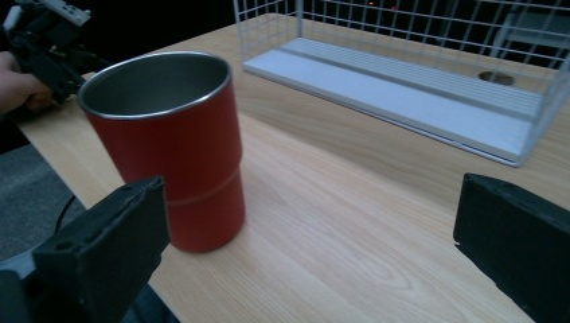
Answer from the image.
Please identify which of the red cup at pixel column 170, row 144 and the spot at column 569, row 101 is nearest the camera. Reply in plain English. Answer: Between the red cup at pixel column 170, row 144 and the spot at column 569, row 101, the lens is nearest to the red cup at pixel column 170, row 144.
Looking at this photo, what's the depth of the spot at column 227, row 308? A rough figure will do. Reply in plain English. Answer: The estimated depth of the spot at column 227, row 308 from the camera is 198 mm.
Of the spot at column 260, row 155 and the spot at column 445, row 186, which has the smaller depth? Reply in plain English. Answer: Weighing the spot at column 260, row 155 against the spot at column 445, row 186 for camera distance, the nearer is the spot at column 445, row 186.
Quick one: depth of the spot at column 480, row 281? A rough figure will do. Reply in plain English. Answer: The distance between the camera and the spot at column 480, row 281 comes out to 207 mm.
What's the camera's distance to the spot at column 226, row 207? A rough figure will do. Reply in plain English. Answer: Relative to the camera, the spot at column 226, row 207 sits at a depth of 210 mm.
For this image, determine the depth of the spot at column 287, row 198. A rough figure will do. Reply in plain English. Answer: The camera sees the spot at column 287, row 198 at a depth of 272 mm.
